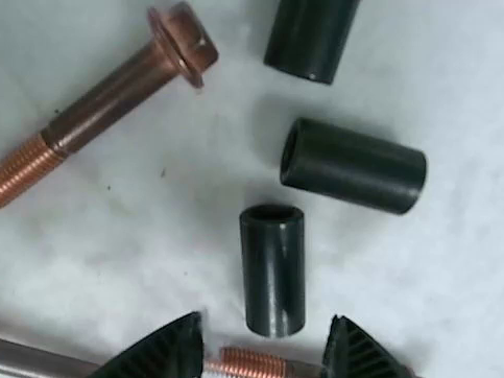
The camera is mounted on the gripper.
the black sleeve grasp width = 1.7 centimetres
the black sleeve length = 3.8 centimetres
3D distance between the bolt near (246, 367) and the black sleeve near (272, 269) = 3.7 centimetres
